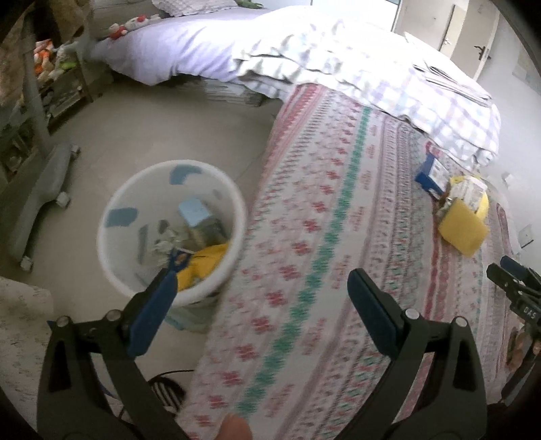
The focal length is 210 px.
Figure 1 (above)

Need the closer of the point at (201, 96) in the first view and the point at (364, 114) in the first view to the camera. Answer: the point at (364, 114) in the first view
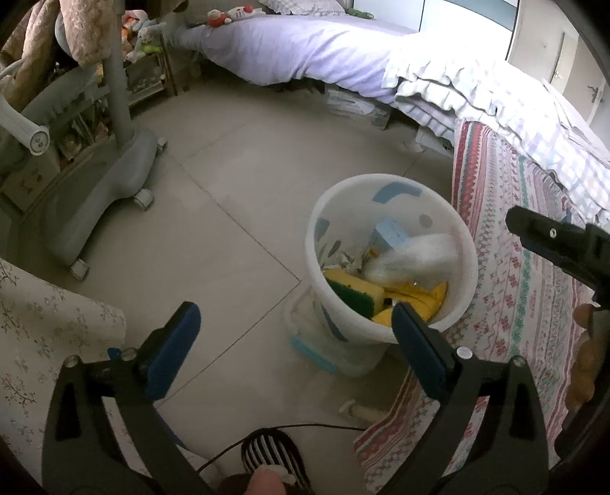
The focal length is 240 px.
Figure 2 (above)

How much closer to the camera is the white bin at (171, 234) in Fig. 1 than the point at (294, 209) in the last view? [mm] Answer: 275 millimeters
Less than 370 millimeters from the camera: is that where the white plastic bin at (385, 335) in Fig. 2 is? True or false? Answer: true
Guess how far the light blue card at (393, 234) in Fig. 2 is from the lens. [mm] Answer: 280 millimeters
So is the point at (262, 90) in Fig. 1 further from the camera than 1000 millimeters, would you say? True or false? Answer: false
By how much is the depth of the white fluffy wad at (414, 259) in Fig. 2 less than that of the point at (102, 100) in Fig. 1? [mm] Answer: 660 millimeters
